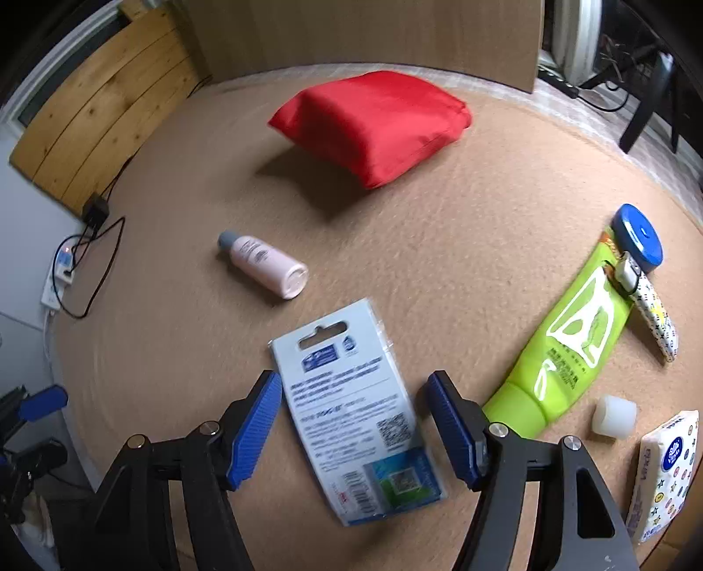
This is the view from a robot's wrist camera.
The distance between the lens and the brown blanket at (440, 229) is 145 mm.
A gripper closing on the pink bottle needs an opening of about 22 mm.
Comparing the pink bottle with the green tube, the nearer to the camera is the green tube.
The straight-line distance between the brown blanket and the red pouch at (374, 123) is 71 mm.
